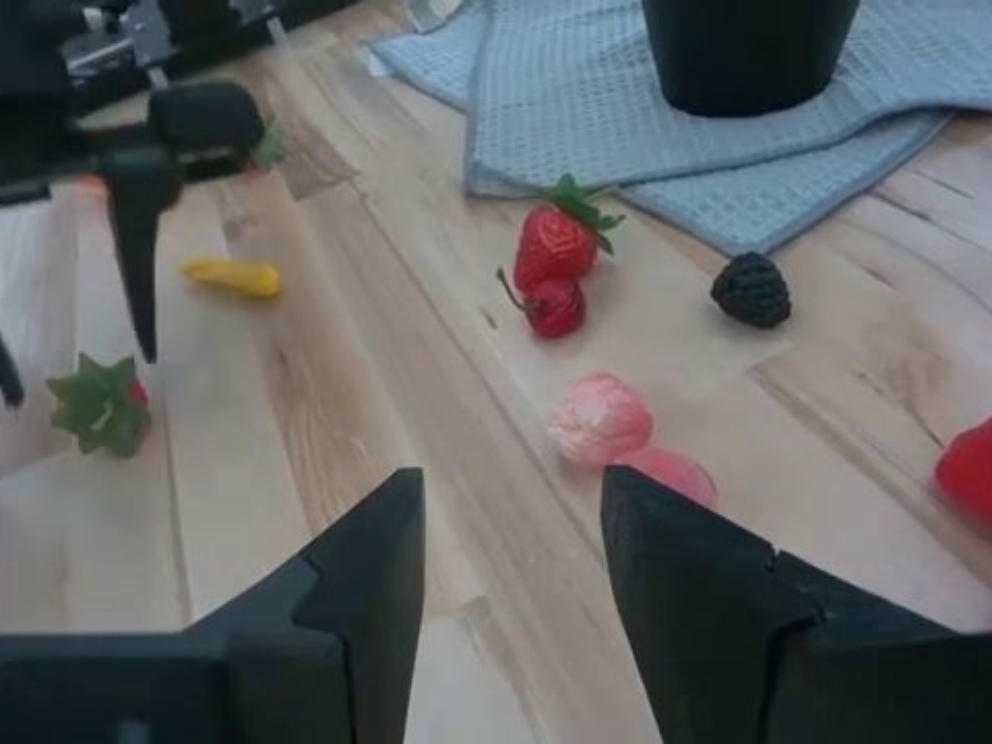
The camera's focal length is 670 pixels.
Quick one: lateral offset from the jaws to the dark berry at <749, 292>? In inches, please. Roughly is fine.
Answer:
right: 4
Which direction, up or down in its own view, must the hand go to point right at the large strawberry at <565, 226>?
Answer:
up
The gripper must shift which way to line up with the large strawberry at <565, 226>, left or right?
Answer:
right
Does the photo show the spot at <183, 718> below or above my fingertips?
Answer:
below
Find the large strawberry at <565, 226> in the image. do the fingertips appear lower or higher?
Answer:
lower
